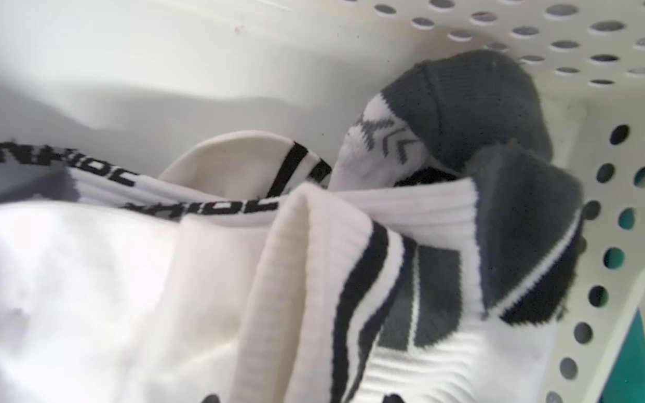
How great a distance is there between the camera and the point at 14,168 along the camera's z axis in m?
0.122

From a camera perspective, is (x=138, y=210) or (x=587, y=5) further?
(x=138, y=210)

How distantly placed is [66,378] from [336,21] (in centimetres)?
15.6

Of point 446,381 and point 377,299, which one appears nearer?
point 377,299

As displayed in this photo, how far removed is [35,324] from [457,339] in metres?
0.140

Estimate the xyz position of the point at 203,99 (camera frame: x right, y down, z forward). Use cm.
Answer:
(-5.1, -4.0, 14.7)

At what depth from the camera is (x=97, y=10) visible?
0.456 ft

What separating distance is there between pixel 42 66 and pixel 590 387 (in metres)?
0.246

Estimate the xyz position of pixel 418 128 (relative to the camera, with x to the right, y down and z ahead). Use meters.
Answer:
(0.032, -0.023, 0.122)

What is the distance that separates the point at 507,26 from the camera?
11.9 cm

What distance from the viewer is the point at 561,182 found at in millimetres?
115

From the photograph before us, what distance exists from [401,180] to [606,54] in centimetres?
7.3

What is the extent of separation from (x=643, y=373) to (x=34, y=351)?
248 mm

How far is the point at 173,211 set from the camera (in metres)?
0.125

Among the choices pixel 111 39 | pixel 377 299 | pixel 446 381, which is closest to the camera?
pixel 377 299

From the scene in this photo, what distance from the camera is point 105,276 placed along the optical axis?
0.356ft

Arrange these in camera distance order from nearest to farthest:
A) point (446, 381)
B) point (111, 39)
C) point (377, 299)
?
1. point (377, 299)
2. point (446, 381)
3. point (111, 39)

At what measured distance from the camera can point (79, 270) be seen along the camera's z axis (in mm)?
108

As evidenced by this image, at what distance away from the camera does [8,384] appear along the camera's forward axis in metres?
0.106

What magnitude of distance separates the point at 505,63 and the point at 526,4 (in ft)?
0.063

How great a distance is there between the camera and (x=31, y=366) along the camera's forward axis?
107 millimetres

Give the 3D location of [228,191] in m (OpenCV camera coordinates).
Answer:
(-0.040, -0.004, 0.147)

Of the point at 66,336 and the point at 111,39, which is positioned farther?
the point at 111,39
